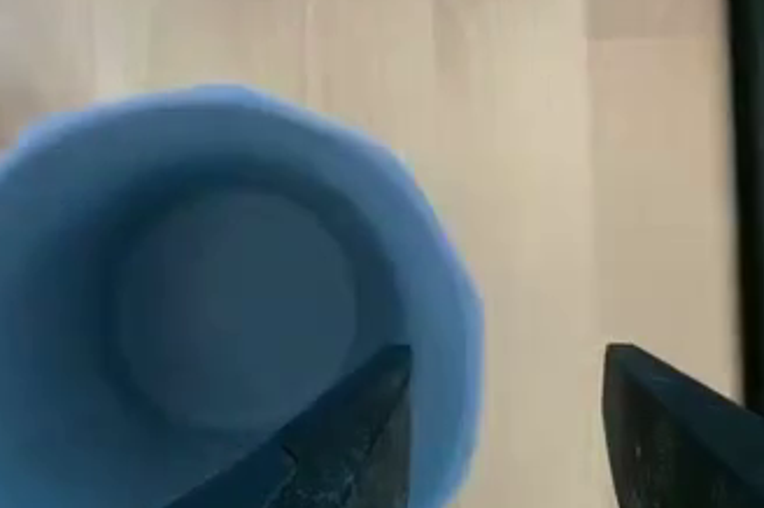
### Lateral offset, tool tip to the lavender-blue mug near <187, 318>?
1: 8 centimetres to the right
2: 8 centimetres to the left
2

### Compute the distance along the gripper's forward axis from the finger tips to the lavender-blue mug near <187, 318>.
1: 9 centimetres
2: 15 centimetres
1

